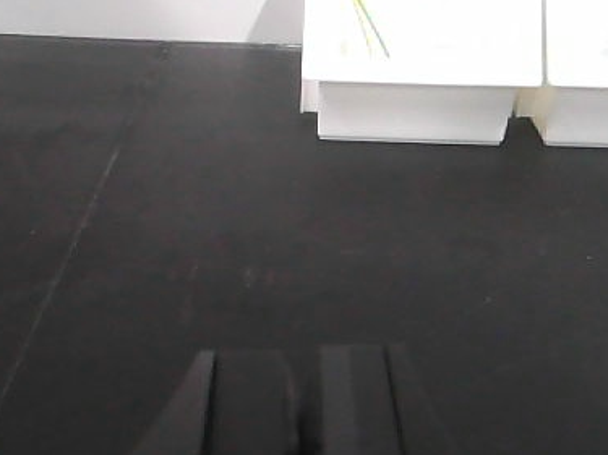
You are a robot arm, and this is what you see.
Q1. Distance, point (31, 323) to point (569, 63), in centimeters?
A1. ~36.1 cm

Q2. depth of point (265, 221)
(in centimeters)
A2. Maybe 46.8 cm.

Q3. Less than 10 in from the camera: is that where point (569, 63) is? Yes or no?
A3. No

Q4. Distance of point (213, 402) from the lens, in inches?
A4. Maybe 3.9 in.

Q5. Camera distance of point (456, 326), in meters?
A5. 0.390 m.

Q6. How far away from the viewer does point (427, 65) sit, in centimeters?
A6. About 51.4 cm from the camera.

